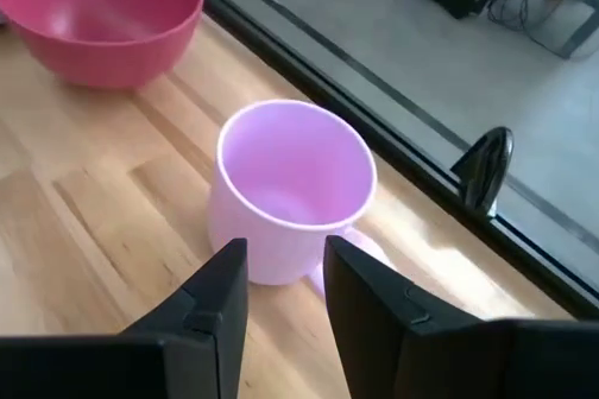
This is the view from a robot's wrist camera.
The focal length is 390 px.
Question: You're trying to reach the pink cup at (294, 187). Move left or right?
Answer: Right

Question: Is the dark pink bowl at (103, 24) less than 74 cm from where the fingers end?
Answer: Yes

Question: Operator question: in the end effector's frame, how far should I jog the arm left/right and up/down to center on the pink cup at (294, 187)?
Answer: 21 mm to the right, 39 mm down

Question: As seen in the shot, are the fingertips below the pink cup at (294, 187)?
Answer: Yes

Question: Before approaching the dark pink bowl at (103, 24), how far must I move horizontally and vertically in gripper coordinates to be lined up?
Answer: 140 mm to the left, 72 mm up

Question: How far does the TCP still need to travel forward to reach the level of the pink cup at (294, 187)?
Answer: 156 mm

